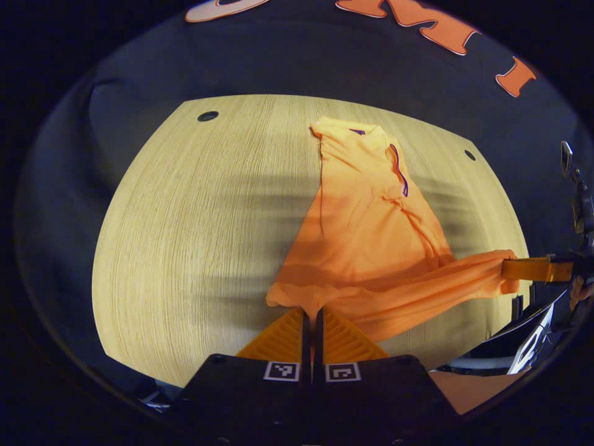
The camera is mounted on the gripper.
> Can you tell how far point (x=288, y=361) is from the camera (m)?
0.074 m
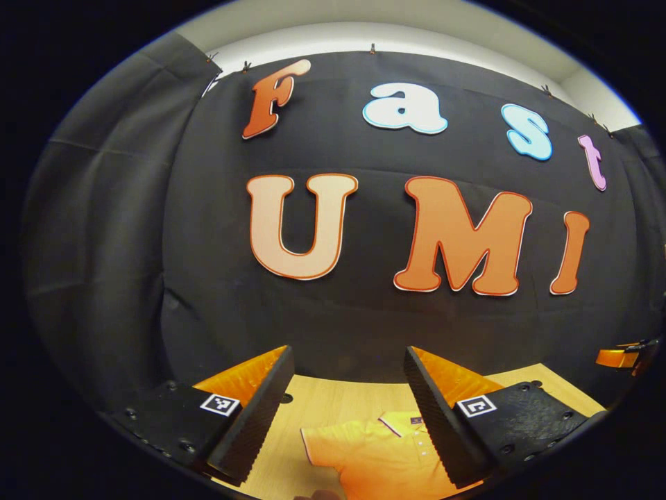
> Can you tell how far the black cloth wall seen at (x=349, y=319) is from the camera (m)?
0.588 m
